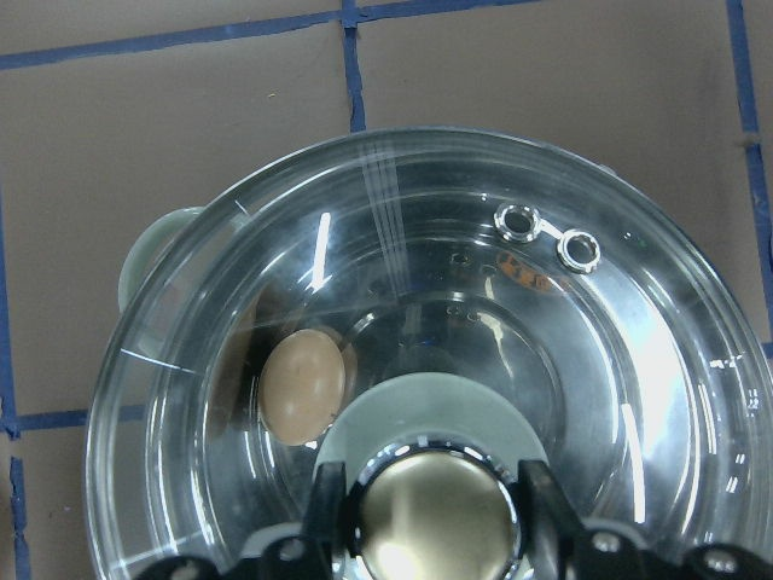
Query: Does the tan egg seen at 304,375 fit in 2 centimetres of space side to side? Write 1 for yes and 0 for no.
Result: 0
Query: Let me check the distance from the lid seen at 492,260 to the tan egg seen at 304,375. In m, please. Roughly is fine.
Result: 0.10 metres
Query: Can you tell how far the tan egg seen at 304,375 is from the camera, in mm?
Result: 267 millimetres
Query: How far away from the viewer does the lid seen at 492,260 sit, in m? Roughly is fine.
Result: 0.24 metres
